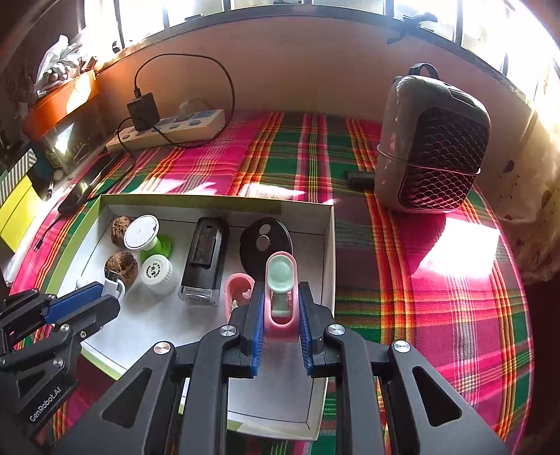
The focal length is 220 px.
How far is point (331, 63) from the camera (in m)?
0.27
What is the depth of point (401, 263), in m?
0.16
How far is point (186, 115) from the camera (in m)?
0.31
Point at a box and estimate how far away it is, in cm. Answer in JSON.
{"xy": [280, 403], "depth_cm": 10.0}
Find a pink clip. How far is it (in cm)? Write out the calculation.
Position in the image: (282, 318)
Edge pixels: (264, 296), (298, 296)
Size in pixels = 298 − 264 = 34 px
Real size ≈ 1.7 cm
Distance = focal length × real size ÷ size in pixels = 220 × 1.7 ÷ 34 = 11.0 cm
